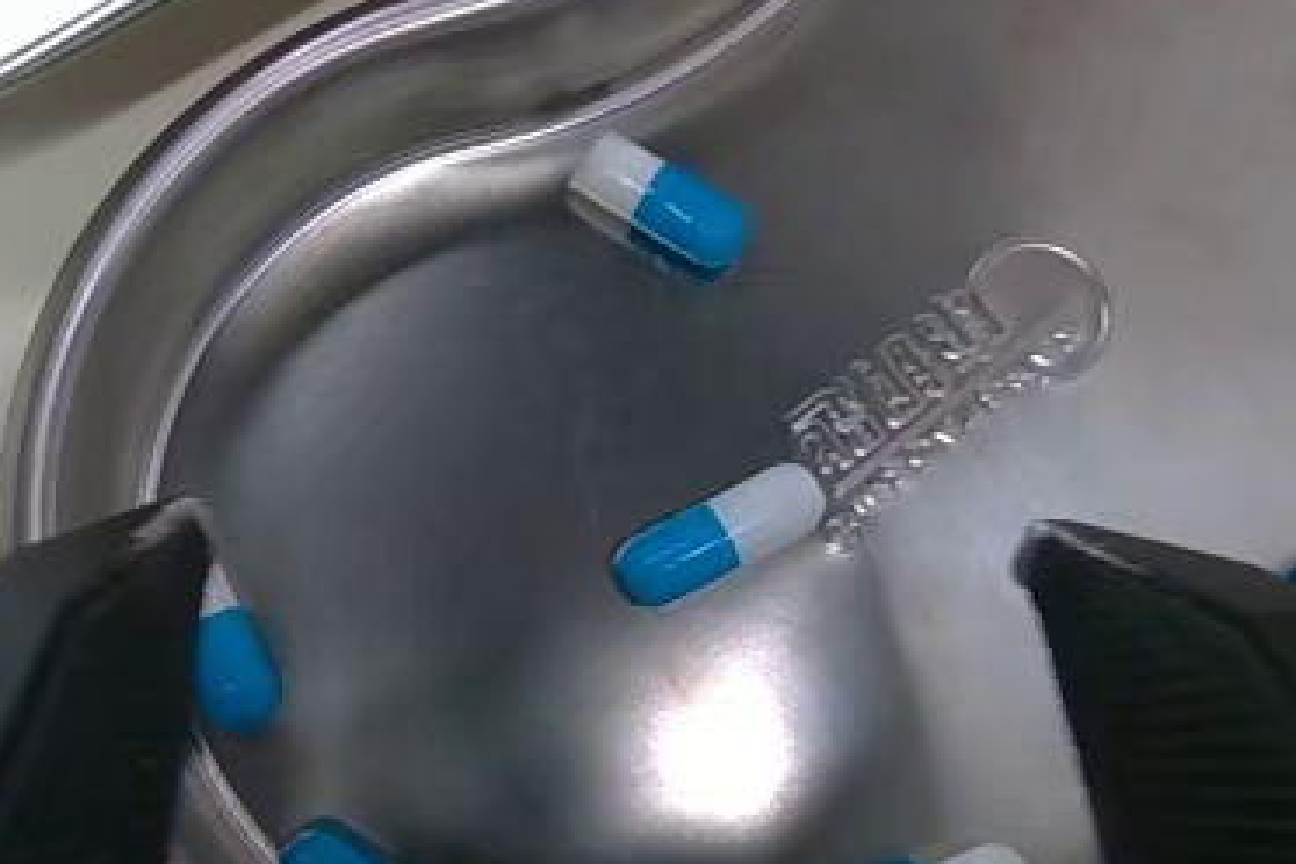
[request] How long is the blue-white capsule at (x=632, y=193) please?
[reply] 1.8 centimeters.
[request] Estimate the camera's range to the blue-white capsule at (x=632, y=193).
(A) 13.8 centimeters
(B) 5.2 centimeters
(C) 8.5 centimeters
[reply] A
